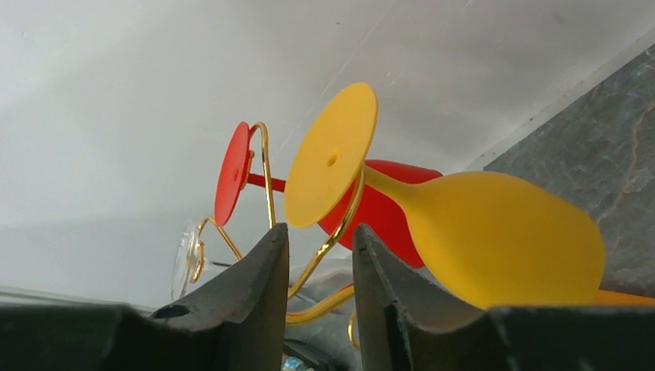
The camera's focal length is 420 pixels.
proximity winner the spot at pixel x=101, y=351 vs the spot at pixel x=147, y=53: the spot at pixel x=101, y=351
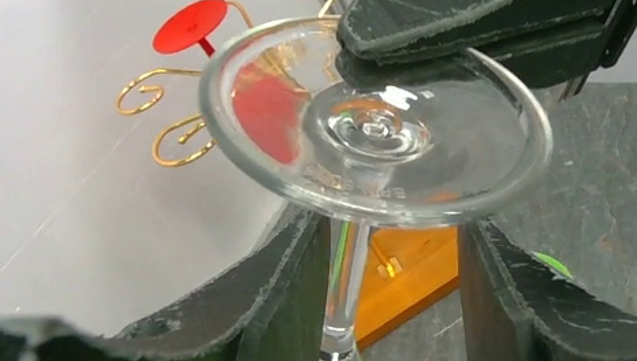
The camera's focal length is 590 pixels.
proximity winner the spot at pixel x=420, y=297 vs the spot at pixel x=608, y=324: the spot at pixel x=608, y=324
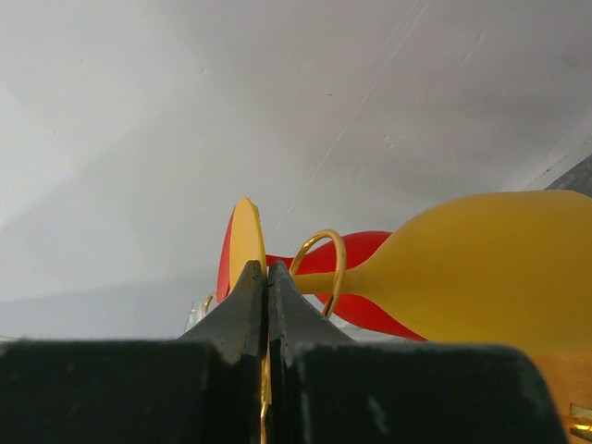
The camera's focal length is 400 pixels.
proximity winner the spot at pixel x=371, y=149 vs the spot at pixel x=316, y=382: the spot at pixel x=316, y=382
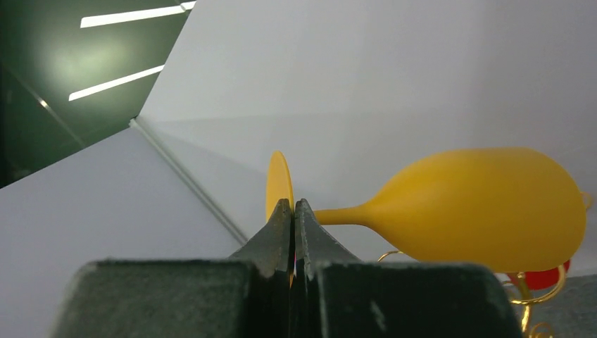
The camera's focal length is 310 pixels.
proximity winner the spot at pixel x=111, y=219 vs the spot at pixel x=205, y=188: the spot at pixel x=111, y=219
